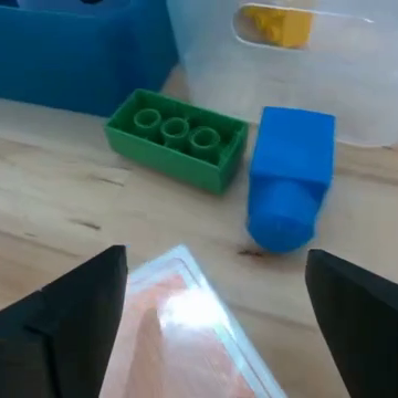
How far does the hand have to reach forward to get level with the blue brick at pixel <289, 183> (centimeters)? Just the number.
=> 3.9
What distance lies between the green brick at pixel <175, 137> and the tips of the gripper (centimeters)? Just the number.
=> 8.0
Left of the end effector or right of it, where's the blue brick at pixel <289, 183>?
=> right
